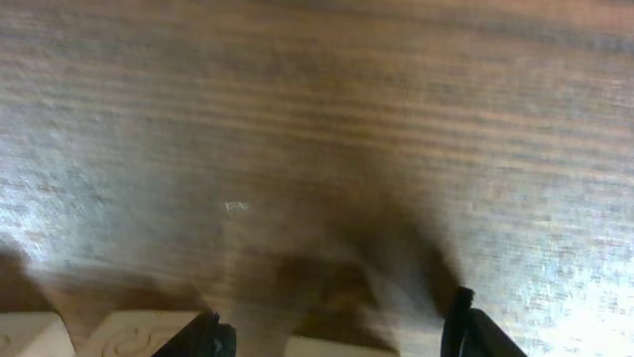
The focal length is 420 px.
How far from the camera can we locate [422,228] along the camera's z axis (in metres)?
0.10

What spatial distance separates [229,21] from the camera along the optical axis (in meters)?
0.09

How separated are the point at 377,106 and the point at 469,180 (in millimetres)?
26

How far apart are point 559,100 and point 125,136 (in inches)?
3.73

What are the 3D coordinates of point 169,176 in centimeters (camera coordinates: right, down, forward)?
(-3.5, 0.0, 10.0)

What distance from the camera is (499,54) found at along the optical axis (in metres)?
0.08

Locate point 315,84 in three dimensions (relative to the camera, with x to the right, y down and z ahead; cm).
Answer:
(0.0, -2.0, 8.9)

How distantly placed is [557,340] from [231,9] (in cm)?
10.8

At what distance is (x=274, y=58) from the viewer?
0.289ft

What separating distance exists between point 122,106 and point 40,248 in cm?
4.8

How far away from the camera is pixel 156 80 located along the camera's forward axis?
0.303 feet

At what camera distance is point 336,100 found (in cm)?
8.9

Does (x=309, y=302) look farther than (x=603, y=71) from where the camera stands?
Yes

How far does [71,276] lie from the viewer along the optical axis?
112 millimetres

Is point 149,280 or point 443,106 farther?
point 149,280

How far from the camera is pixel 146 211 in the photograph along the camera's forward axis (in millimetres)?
103

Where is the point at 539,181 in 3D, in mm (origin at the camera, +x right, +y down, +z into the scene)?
(48, 1, 90)

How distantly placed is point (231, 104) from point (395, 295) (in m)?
0.06

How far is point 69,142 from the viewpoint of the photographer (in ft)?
0.33
